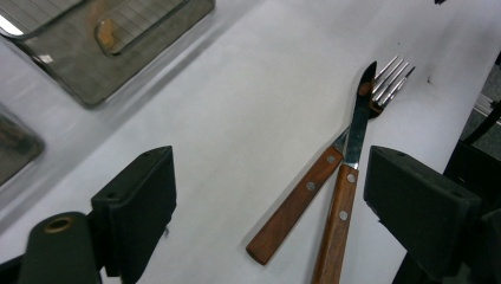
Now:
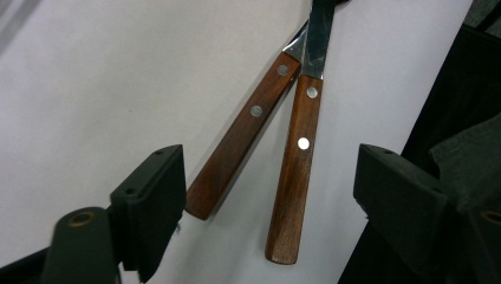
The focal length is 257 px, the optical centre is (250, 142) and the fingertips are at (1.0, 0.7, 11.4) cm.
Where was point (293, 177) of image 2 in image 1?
[334, 241]
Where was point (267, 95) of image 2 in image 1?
[319, 175]
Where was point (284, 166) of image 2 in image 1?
[327, 230]
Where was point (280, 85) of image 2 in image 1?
[328, 170]
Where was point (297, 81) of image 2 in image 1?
[338, 168]
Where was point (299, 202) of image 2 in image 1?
[338, 261]
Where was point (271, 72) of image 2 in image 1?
[322, 159]
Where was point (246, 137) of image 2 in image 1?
[302, 204]
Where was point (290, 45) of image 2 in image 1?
[335, 142]
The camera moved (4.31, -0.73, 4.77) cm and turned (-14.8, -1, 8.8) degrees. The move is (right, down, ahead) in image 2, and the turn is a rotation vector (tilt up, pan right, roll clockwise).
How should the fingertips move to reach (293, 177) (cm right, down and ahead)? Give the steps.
Same point in image 1: (334, 241)
Lens distortion: small
Without the rotation = (334, 241) rotated by (14.8, 1, -8.8) degrees = (343, 158)
Disparity in x = 343 − 293 = 50 px
Pixels from centre = 343 − 250 = 93 px
Depth = (focal length × move right − pixels from centre × move ahead) ÷ disparity = (257 × 4.31 − 93 × 4.77) ÷ 50 = (1107.67 − 443.61) ÷ 50 = 664.06 ÷ 50 = 13.3 cm
Right of the camera = (x − centre x) × depth ÷ focal length = (293 − 250) × 13.3 ÷ 257 = 2.2 cm
Down from the camera = (y − centre y) × depth ÷ focal length = (177 − 142) × 13.3 ÷ 257 = 1.8 cm
Offset = (right, down, depth) − fingertips = (2.2, 1.8, 13.3) − (1.0, 0.7, 11.4) = (1.2, 1.1, 1.9) cm
Would the fingertips close on that exact spot? no
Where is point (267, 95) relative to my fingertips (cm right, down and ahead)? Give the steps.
Same point in image 1: (319, 175)
Lens distortion: small
Without the rotation = (319, 175) rotated by (14.8, 1, -8.8) degrees = (323, 97)
Disparity in x = 323 − 267 = 56 px
Pixels from centre = 323 − 250 = 73 px
Depth = (focal length × move right − pixels from centre × move ahead) ÷ disparity = (257 × 4.31 − 73 × 4.77) ÷ 56 = (1107.67 − 348.21) ÷ 56 = 759.46 ÷ 56 = 13.6 cm
Right of the camera = (x − centre x) × depth ÷ focal length = (267 − 250) × 13.6 ÷ 257 = 0.9 cm
Down from the camera = (y − centre y) × depth ÷ focal length = (95 − 142) × 13.6 ÷ 257 = -2.5 cm
Offset = (right, down, depth) − fingertips = (0.9, -2.5, 13.6) − (1.0, 0.7, 11.4) = (-0.1, -3.2, 2.2) cm
Would the fingertips close on that exact spot? no
